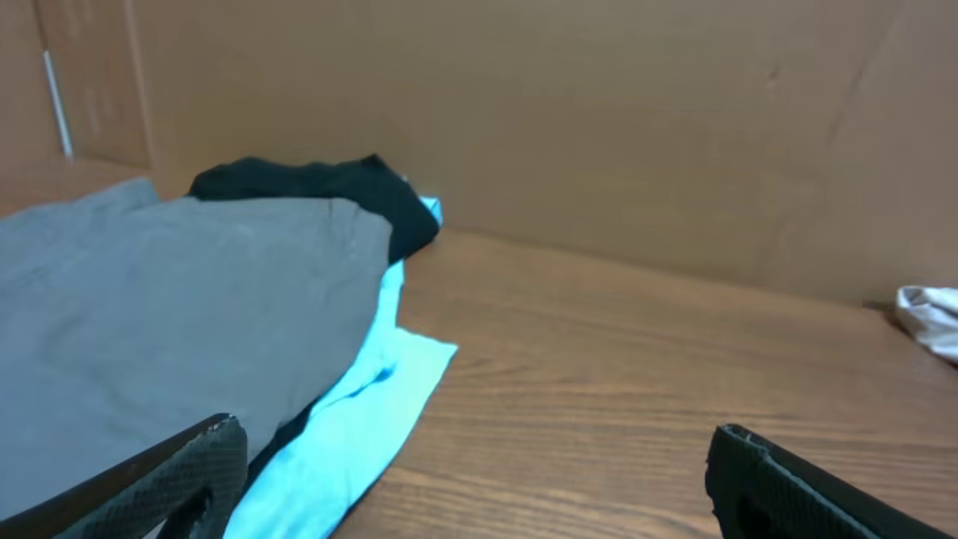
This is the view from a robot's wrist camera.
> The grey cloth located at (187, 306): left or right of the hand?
left
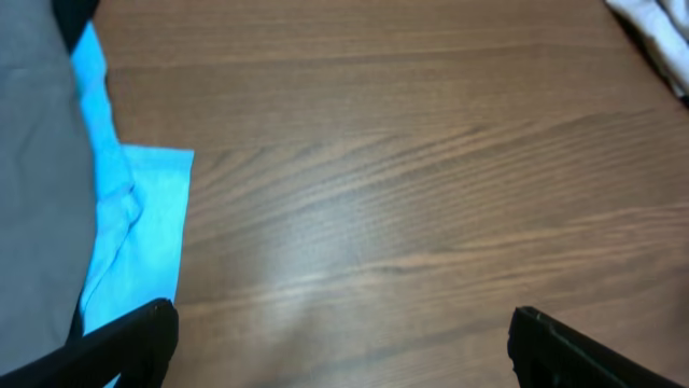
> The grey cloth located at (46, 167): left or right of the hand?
left
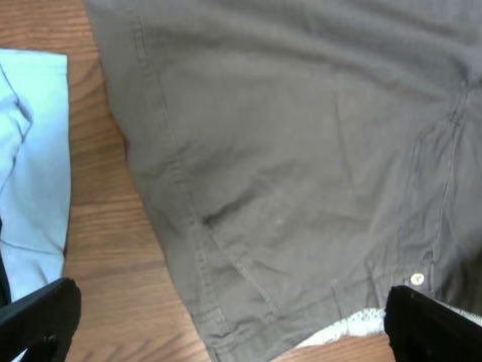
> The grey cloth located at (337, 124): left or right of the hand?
right
